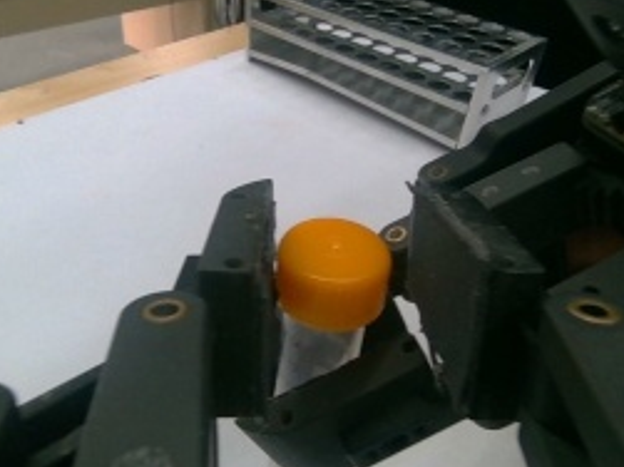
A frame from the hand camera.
The camera's distance to the orange cap at (x=334, y=276) comes out to 9.3 centimetres.
Looking through the camera, the spot at (x=483, y=95) is about 38.1 centimetres away.
Looking through the camera, the spot at (x=202, y=229) is about 32.5 centimetres away.
Of the two, the spot at (x=394, y=207) and the spot at (x=471, y=351), the one nearest the camera is the spot at (x=471, y=351).
